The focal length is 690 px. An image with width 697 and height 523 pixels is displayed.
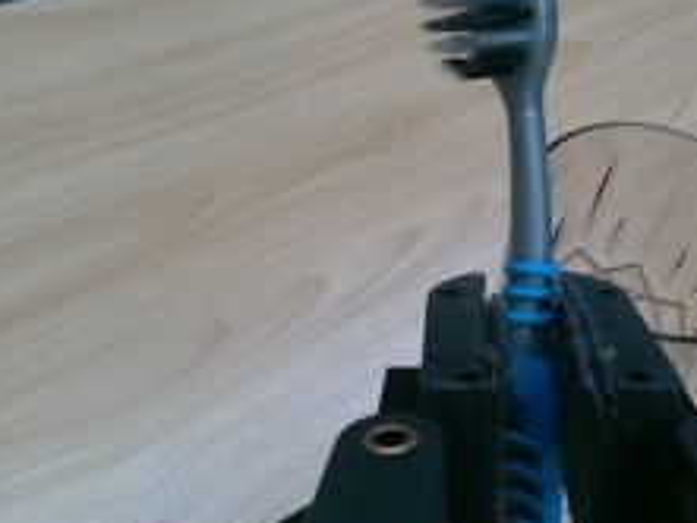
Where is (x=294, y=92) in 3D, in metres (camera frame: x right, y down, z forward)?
(-0.025, -0.085, 0.357)

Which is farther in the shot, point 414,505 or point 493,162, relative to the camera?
point 493,162

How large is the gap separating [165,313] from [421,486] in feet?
0.752

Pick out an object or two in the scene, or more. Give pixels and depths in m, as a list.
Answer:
- toothbrush (528,200): 0.096 m
- mug (670,241): 0.220 m

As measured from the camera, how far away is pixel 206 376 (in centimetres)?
26.4

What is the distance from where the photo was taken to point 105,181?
0.322 meters

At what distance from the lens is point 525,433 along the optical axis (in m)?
0.094

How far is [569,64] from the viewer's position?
14.71 inches

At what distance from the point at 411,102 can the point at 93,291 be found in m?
0.175

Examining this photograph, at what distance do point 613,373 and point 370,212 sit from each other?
0.782 ft

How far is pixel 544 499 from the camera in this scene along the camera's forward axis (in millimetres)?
92

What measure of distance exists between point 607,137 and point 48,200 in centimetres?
23.4

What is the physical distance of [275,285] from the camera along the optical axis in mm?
288

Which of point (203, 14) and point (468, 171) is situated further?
point (203, 14)

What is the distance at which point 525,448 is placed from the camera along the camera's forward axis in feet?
0.307

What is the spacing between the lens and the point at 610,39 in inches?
15.29

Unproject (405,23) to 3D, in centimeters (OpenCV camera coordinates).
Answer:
(3.3, -13.4, 39.2)

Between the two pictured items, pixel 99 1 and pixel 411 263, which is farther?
pixel 99 1
